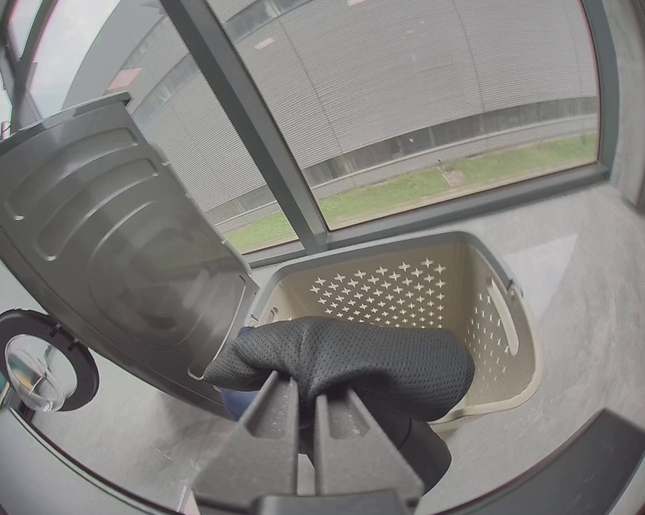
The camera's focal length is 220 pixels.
> What's the depth of pixel [445, 120] in this frame, in centimetres? Reply in plain English.
Pixel [445, 120] lies at roughly 60.7 centimetres from the camera.
> Is it the case that pixel [264, 86] is closer to the camera than pixel [411, 321]?
no
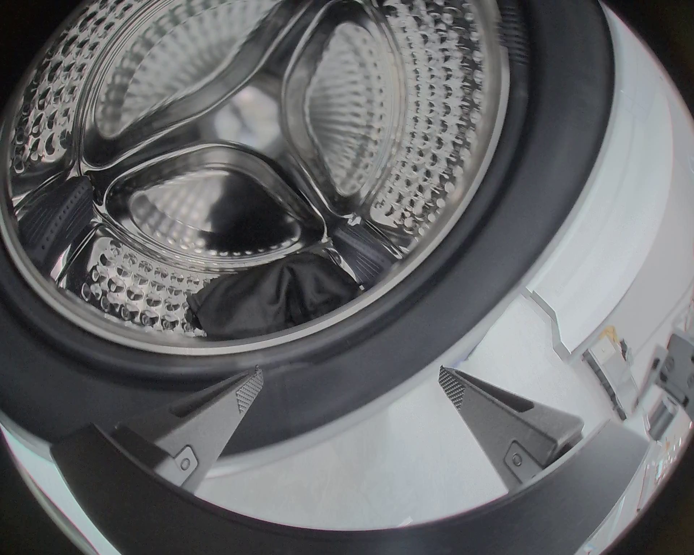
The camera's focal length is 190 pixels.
> What's the depth of pixel [401, 442] in this frame, in centimetres? Reply in plain English.
Pixel [401, 442] lies at roughly 34.5 centimetres from the camera.
> Is it the case that pixel [295, 301] is closer to the camera than pixel [363, 218]?
yes
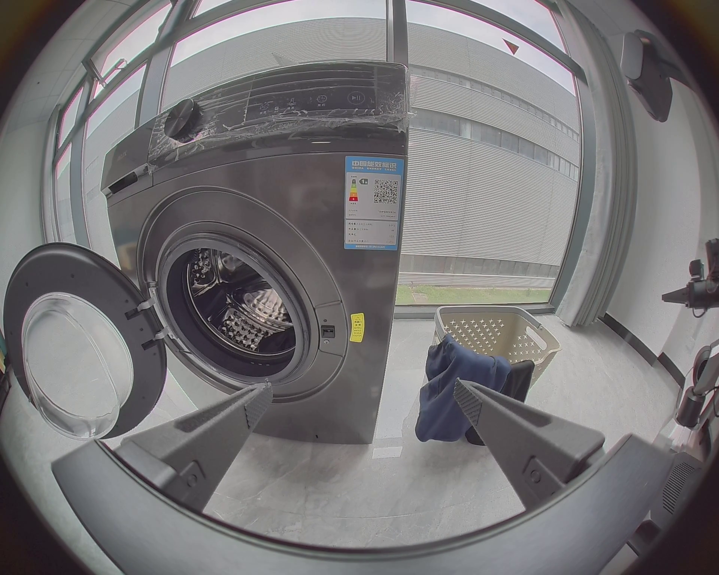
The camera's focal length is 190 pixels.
> What's the depth of the perforated steel drum seen at [240, 306] in this frame, in centimetres? Reply in plain English.
The perforated steel drum seen at [240, 306] lies at roughly 61.8 centimetres from the camera.
> Is it the case that pixel [447, 254] is closer to the camera than pixel [350, 119]?
no
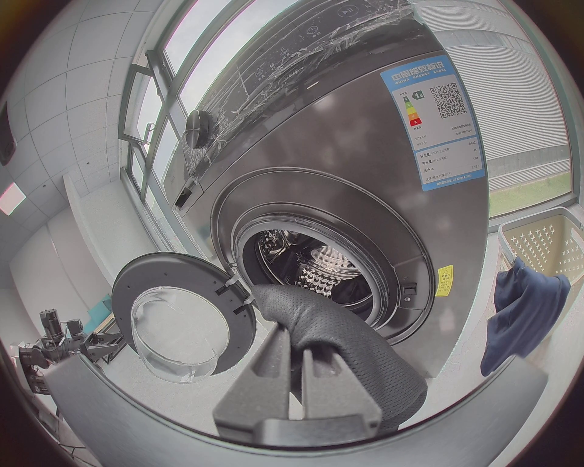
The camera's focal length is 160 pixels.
> What's the depth of pixel [287, 331] in this frame, in centimetres? Reply in plain English.
Pixel [287, 331] lies at roughly 7.6 centimetres from the camera.
> Is it the case that pixel [213, 280] is closer to the camera than pixel [227, 124]?
no
